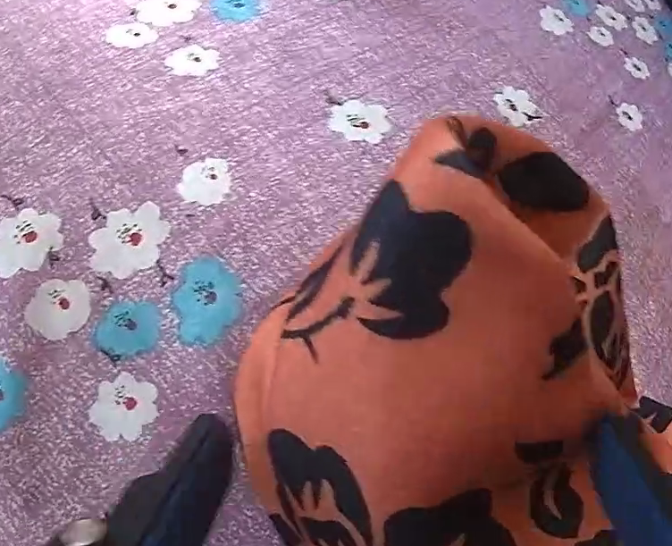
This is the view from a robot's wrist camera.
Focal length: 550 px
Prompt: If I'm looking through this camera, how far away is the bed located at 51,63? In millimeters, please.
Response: 177 mm

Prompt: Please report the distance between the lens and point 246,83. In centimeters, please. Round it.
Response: 20 cm

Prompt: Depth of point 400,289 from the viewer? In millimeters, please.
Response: 92 mm

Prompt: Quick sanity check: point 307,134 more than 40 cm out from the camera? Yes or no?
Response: no

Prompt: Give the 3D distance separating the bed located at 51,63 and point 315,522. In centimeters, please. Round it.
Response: 18 cm

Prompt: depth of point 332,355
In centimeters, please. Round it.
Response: 10 cm

